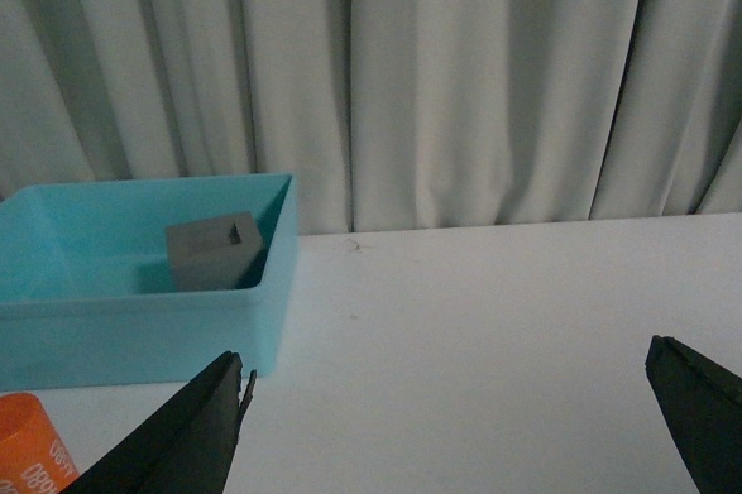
For the next grasp on the cylinder at [24, 452], shift left or shift right? Left
If the hand keeps moving straight where it points, how far until the fingertips are level with the cylinder at [24, 452]? In centimetres, please. Round it. Around 13 cm
From the gripper's perspective, how far above or below its aim is the cylinder at [24, 452]? In centimetres, please. Round it. Down 20 cm
